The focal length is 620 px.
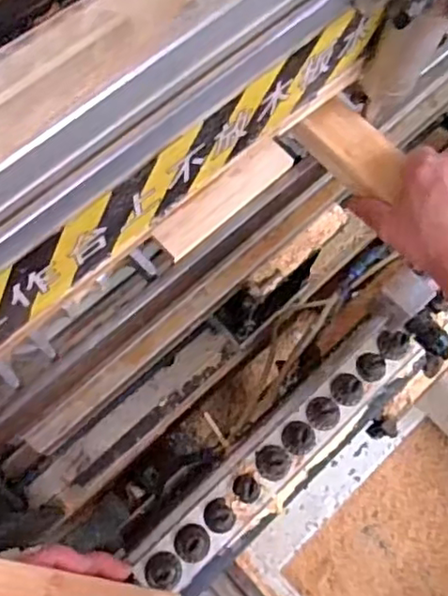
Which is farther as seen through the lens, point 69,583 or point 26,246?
point 69,583

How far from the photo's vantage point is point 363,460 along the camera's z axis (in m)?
1.28

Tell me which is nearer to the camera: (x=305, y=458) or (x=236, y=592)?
(x=305, y=458)

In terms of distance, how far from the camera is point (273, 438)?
0.57 m

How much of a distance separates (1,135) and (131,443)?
705mm

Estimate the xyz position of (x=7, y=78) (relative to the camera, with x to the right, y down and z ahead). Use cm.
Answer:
(-8.4, -8.5, 23.6)

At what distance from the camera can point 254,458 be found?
55.9 cm

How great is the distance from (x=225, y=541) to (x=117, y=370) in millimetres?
180

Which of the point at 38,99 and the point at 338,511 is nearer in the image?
the point at 38,99

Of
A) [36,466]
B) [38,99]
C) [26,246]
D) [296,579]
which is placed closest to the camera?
[38,99]

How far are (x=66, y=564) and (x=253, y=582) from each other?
724mm

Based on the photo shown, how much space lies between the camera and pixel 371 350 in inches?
23.50

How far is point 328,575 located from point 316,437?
0.83m

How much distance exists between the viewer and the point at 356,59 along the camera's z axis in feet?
1.42

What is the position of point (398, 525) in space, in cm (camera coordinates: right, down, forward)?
(35.5, 46.2, 129.8)

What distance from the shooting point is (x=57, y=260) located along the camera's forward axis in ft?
1.12

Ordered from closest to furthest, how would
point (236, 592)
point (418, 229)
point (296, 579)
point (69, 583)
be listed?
1. point (69, 583)
2. point (418, 229)
3. point (236, 592)
4. point (296, 579)

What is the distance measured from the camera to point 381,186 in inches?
18.64

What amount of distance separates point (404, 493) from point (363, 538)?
0.12 meters

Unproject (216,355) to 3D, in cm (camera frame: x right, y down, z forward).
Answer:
(-1.1, 8.3, 91.2)

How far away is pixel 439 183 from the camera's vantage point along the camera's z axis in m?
0.42

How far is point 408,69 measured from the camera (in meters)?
0.43

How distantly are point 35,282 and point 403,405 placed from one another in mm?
420
